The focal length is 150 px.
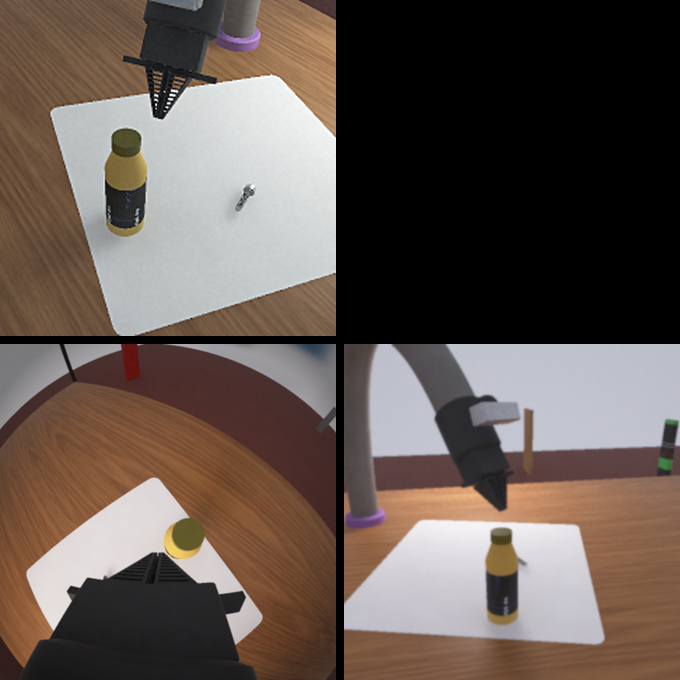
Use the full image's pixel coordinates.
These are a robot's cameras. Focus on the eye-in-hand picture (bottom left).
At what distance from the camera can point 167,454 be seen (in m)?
0.320

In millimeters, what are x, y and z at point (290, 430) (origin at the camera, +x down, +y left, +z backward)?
(-1060, -1575, -1282)

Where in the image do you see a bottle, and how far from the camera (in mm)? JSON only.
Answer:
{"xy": [184, 538], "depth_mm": 132}

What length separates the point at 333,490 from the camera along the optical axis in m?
1.038

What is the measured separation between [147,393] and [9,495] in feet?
5.659

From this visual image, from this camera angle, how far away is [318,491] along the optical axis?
1.016m

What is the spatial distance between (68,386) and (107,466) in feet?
2.392

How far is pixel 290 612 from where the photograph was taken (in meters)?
0.209

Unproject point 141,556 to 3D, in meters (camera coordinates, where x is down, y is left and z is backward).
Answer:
(0.079, 0.047, -0.253)

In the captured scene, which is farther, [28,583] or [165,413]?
[165,413]

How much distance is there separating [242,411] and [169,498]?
5.740ft

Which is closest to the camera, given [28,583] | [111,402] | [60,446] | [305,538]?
[28,583]

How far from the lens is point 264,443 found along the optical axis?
3.777ft

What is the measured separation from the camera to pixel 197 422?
0.360 metres

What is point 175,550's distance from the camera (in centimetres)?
15.3

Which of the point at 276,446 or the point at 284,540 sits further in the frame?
the point at 276,446

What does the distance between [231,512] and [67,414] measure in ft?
2.093

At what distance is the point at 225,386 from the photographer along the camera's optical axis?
1498 millimetres
